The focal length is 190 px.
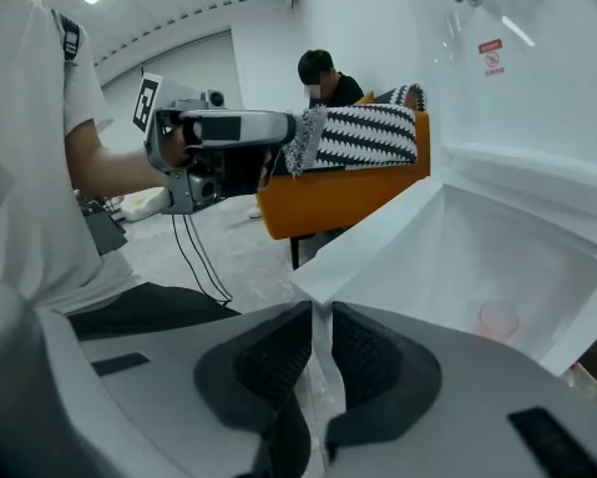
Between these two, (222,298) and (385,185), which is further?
(222,298)

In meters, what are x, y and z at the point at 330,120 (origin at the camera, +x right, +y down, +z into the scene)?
(0.089, -0.347, 0.478)

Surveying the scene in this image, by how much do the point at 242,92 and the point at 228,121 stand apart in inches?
113.01

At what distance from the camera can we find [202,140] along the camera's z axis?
140 mm

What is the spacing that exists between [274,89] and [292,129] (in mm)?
2727

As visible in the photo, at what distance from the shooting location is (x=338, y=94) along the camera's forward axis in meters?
0.834

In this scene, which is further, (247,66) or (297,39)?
(247,66)

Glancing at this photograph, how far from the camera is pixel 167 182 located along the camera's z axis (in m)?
0.187

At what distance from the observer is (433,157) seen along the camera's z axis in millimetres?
224

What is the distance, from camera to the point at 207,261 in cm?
96.1

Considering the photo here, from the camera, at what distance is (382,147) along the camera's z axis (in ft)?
1.611

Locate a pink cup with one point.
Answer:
[497,320]

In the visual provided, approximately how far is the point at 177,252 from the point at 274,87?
232.8 cm

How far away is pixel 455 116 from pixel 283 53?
9.320ft

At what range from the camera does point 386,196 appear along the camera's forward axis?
2.084 feet

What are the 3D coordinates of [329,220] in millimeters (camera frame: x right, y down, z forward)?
(112, -67, 671)

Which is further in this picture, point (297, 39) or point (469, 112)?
point (297, 39)

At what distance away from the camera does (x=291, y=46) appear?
1740 mm
